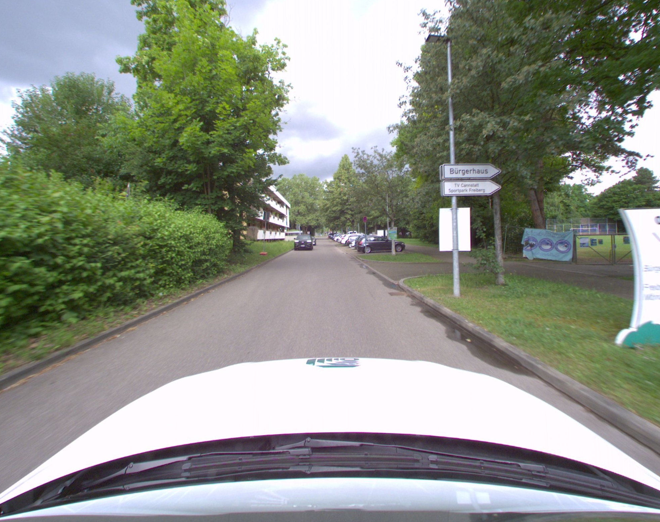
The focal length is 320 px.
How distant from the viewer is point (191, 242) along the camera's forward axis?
30.3ft

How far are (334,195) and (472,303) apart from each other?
39.9m

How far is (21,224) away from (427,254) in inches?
834

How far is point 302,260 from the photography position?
21301 millimetres

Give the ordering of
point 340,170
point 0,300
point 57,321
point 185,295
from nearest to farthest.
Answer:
1. point 0,300
2. point 57,321
3. point 185,295
4. point 340,170

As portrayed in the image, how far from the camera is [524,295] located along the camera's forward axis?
7578mm

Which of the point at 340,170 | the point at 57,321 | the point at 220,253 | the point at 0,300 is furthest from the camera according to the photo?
the point at 340,170

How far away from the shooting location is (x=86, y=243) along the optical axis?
5.20 meters

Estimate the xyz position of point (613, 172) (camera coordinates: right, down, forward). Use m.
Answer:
(18.05, -5.60, 20.37)

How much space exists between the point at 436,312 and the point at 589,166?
67.9ft

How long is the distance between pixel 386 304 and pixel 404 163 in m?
14.6

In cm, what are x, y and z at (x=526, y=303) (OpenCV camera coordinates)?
(408, 84, 684)

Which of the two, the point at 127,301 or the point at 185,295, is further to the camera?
the point at 185,295

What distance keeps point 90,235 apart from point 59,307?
50.5 inches

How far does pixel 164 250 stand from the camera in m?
7.74

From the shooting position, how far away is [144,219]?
25.2 ft

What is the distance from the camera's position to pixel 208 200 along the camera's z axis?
45.5ft

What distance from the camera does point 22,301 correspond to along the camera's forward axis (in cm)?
421

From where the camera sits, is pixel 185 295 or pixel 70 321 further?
pixel 185 295

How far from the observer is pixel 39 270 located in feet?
14.6

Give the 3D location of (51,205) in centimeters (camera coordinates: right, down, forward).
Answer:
(-439, -88, 504)

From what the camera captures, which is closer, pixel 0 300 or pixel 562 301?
pixel 0 300

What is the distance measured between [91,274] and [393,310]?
552cm
